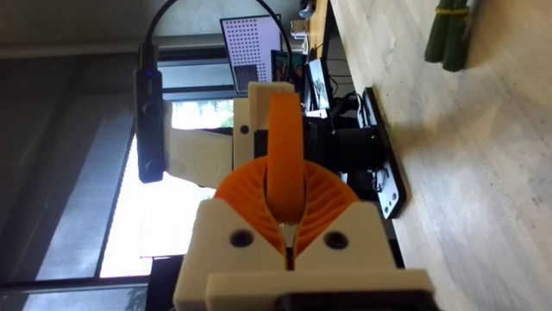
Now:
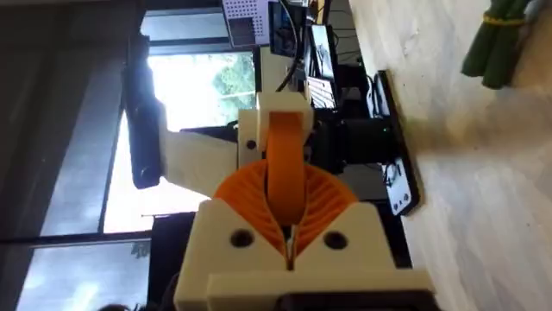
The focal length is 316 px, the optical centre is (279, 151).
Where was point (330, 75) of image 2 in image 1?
[326, 106]
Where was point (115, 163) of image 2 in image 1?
[118, 203]
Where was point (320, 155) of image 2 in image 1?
[312, 157]
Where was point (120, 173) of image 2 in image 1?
[122, 215]
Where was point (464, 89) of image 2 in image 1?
[432, 82]
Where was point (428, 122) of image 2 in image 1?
[408, 122]
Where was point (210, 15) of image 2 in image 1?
[218, 65]
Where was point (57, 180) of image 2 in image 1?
[58, 222]
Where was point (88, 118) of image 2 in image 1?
[95, 161]
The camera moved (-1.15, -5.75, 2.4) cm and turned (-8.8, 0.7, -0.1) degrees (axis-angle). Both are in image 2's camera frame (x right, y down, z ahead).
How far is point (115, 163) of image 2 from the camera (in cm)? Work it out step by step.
Match in image 1: (118, 203)
Lens distortion: small
With the camera's turn undone = (118, 203) rotated by (8.8, -0.7, 0.1) degrees = (115, 154)
Shift in y = 154 - 163 = -9 px, too small to triangulate
Depth by eye: about 241.7 cm
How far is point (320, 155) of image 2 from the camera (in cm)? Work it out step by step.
Match in image 1: (312, 157)
Lens distortion: small
With the camera's turn undone = (312, 157) rotated by (8.8, -0.7, 0.1) degrees = (308, 108)
Shift in y = 108 - 155 = -47 px
Pixels from centre = 108 - 151 = -43 px
Depth = (focal length * move down - pixels from centre * move ahead) / shift = (316 * (-5.75) - (-43) * 2.4) / (-47) = (-1817 - (-103.2)) / (-47) = -1713.8 / (-47) = 36.5 cm
